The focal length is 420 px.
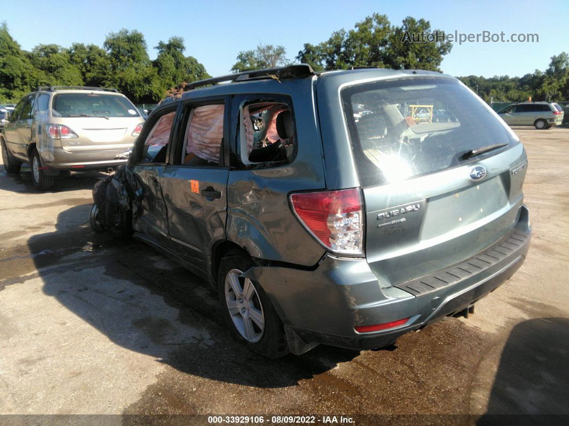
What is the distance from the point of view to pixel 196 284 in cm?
418

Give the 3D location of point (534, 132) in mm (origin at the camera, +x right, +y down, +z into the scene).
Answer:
(15108, -4880, 25125)

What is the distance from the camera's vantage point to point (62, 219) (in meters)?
6.59

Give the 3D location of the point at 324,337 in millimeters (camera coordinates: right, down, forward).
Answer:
(224, 698, 2338)

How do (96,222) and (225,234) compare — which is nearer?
(225,234)

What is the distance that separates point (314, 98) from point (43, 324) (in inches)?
114

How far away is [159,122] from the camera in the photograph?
432 cm

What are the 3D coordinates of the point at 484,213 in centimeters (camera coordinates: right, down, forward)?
(127, 0, 266)

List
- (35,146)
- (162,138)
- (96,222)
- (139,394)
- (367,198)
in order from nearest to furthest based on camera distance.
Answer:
1. (367,198)
2. (139,394)
3. (162,138)
4. (96,222)
5. (35,146)

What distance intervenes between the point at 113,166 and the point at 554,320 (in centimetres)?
785

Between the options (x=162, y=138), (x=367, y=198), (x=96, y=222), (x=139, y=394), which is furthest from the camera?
(x=96, y=222)

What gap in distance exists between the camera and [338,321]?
87.2 inches

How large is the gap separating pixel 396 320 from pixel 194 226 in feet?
5.99

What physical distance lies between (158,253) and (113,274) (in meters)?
0.73

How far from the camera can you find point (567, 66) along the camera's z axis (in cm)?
6925

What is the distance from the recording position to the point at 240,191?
2744 millimetres

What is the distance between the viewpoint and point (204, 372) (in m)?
2.78

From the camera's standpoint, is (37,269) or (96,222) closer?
(37,269)

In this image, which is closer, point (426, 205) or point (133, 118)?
point (426, 205)

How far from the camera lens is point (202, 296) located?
390 centimetres

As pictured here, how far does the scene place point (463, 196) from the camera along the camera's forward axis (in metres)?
2.50

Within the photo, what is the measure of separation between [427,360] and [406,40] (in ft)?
204

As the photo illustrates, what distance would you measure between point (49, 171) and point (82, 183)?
1476 millimetres
